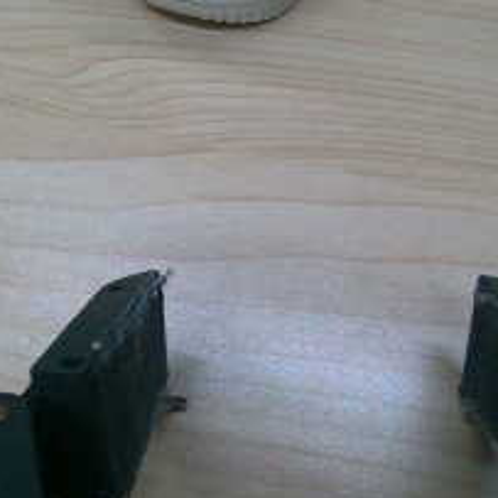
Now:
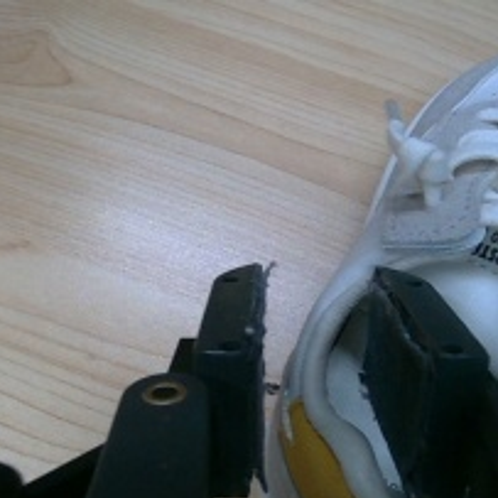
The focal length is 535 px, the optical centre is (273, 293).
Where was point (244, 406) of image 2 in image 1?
on the gripper
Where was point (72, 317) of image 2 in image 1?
out of view
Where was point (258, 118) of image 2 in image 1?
out of view
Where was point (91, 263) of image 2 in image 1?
out of view
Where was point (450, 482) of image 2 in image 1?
on the gripper
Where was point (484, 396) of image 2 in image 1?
on the gripper
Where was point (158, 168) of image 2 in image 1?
out of view
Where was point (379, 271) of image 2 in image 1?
on the gripper
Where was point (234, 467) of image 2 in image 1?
on the gripper
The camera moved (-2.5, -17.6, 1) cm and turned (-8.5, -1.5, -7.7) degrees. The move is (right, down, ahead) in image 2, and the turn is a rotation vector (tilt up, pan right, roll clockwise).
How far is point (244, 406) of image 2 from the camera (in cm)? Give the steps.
In image 1: it moves with the camera, so can't triangulate
Depth by eye ≈ 7.6 cm
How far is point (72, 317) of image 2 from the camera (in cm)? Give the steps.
In image 1: out of view, so can't triangulate
Depth by eye ≈ 15.7 cm
